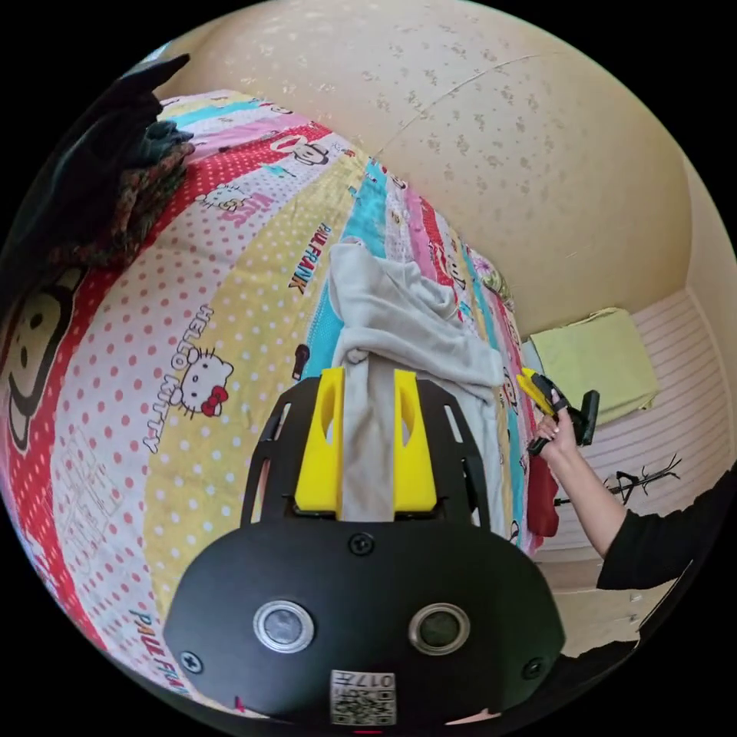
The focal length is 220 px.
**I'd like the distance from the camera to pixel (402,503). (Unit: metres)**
Its depth is about 0.062 m.

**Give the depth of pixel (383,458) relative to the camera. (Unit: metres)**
Close to 0.263 m.

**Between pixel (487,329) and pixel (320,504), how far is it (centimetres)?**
About 93.0 cm apart.

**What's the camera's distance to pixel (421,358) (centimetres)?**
I'd say 35.0 cm.

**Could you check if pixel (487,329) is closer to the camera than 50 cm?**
no

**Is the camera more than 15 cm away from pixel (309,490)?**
no

